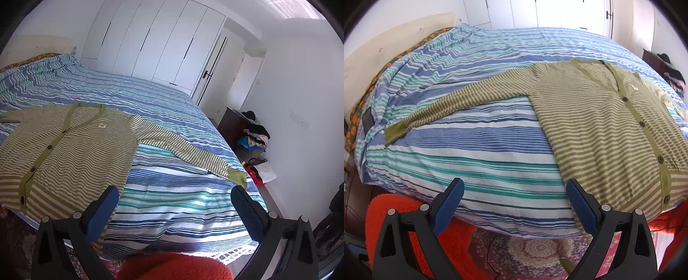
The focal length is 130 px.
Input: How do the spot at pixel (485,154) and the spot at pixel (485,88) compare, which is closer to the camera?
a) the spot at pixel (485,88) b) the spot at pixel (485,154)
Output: b
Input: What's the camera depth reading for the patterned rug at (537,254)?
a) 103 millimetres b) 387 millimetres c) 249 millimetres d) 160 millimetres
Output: b
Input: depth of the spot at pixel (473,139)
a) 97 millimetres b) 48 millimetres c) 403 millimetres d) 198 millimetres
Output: d
